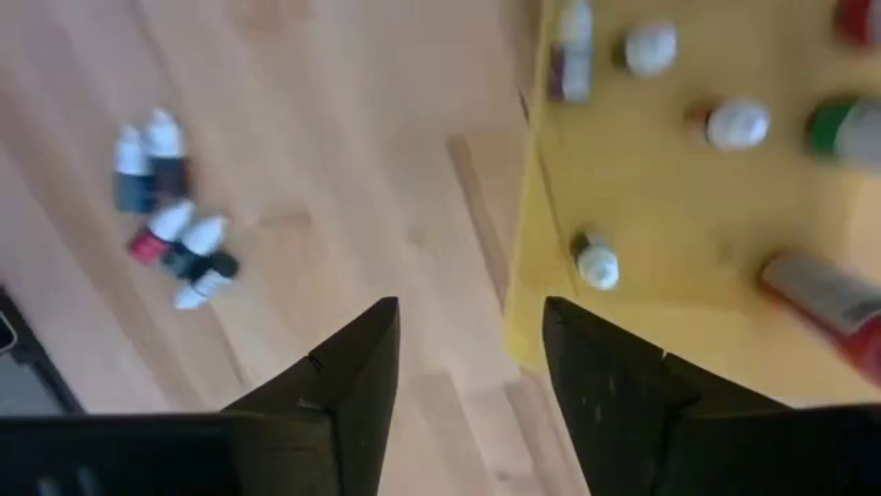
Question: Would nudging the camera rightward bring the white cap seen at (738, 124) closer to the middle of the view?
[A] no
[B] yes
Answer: [B]

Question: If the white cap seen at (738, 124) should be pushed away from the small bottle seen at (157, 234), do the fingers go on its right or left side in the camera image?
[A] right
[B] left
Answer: [B]

